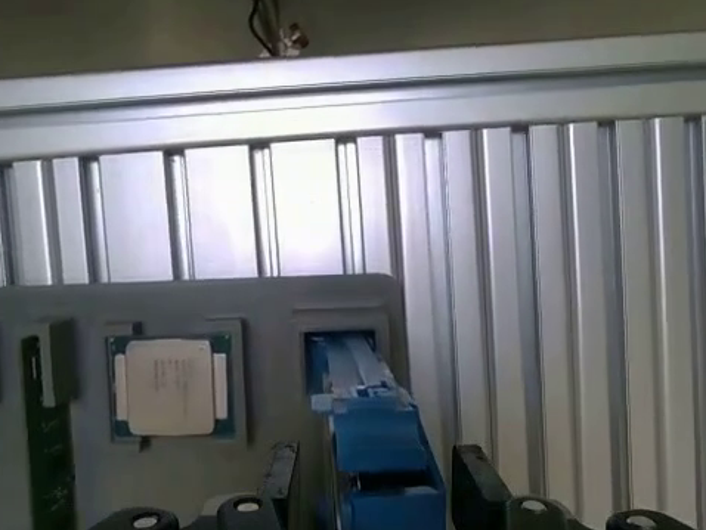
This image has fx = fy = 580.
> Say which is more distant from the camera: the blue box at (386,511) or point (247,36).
point (247,36)
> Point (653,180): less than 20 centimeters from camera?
no
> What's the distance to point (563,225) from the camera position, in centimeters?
27.1 centimeters
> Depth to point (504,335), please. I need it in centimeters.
27.0 centimeters
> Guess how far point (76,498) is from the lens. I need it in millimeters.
259 millimeters
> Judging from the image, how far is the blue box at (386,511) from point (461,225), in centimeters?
17.8 centimeters
